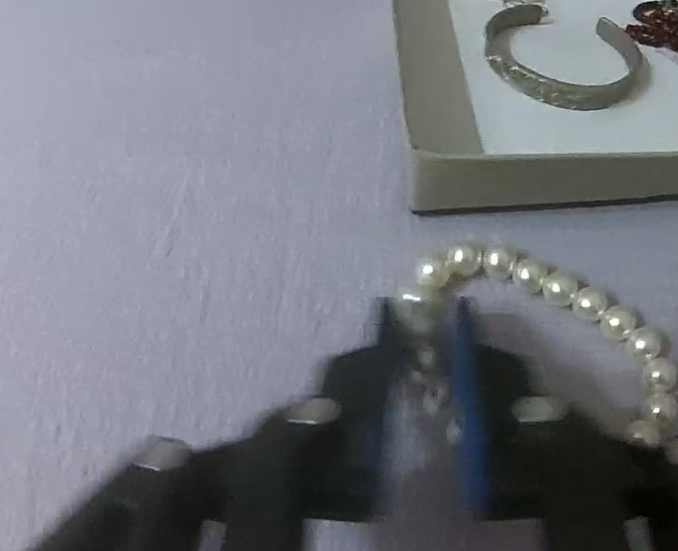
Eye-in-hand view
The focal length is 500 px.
[INFO] distance from camera to the spot at pixel (270, 461) (cm): 7.5
[INFO] the spot at pixel (124, 164) camera range (cm): 18.0
[INFO] the spot at pixel (323, 137) vs the spot at pixel (597, 544) nearer: spot at pixel (597, 544)
